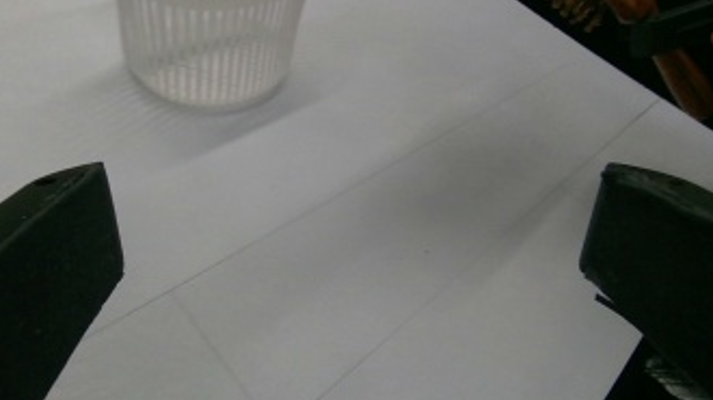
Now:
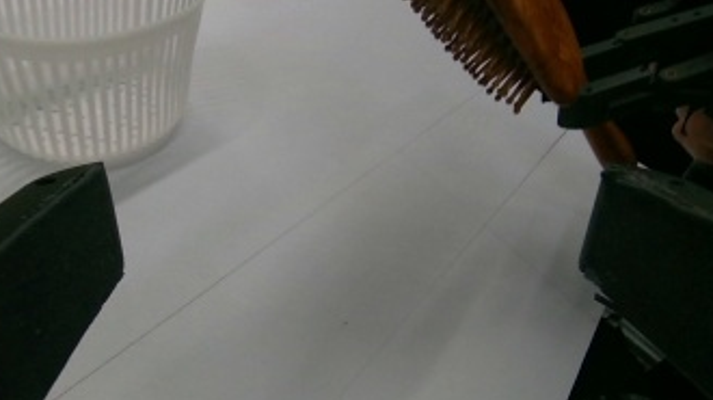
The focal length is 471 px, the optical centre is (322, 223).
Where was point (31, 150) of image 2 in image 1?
[168, 92]
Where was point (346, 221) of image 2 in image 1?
[428, 170]
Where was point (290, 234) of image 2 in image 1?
[378, 176]
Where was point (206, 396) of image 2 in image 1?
[307, 294]
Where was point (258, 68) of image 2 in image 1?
[349, 39]
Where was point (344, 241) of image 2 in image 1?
[426, 186]
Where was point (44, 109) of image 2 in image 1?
[185, 53]
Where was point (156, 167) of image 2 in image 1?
[264, 114]
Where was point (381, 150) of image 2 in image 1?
[461, 114]
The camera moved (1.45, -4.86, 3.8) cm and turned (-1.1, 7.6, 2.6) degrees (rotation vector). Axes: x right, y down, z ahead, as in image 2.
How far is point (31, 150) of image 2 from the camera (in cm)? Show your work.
In image 1: (168, 92)
Lens distortion: small
Without the rotation = (168, 92) rotated by (1.1, -7.6, -2.6) degrees = (88, 84)
Disparity in y = 84 - 150 = -66 px
Pixels from centre = 84 - 223 = -139 px
Depth = (focal length × move down - pixels from centre × move ahead) / disparity = (471 × (-4.86) - (-139) × 3.8) / (-66) = (-2289.06 - (-528.2)) / (-66) = -1760.86 / (-66) = 26.7 cm
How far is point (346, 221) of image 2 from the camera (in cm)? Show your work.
In image 1: (428, 170)
Lens distortion: small
Without the rotation = (428, 170) rotated by (1.1, -7.6, -2.6) degrees = (361, 159)
Disparity in y = 159 - 221 = -62 px
Pixels from centre = 159 - 223 = -64 px
Depth = (focal length × move down - pixels from centre × move ahead) / disparity = (471 × (-4.86) - (-64) × 3.8) / (-62) = (-2289.06 - (-243.2)) / (-62) = -2045.86 / (-62) = 33.0 cm
